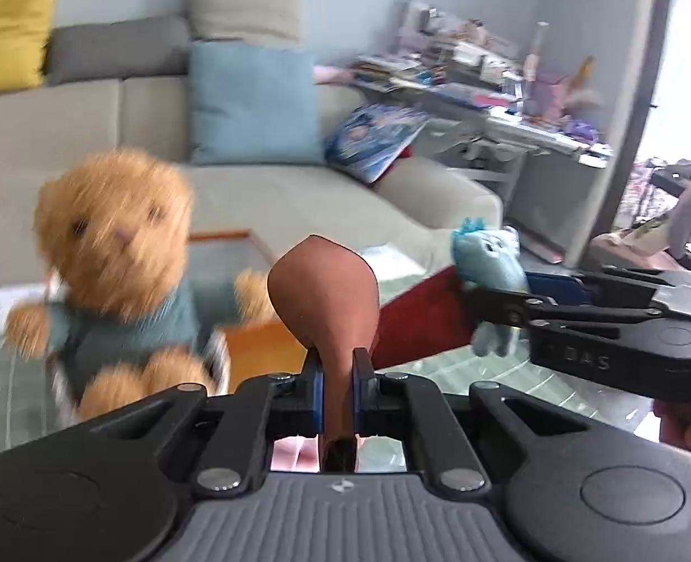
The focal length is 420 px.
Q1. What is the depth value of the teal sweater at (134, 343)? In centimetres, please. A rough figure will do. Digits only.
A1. 25

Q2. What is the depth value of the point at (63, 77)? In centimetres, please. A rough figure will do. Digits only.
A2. 94

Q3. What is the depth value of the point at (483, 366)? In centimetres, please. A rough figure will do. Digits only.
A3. 60

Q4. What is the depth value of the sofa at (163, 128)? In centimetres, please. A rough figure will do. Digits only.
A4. 114

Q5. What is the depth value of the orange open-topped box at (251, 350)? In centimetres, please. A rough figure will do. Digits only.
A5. 42

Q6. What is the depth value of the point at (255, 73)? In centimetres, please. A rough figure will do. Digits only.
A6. 118

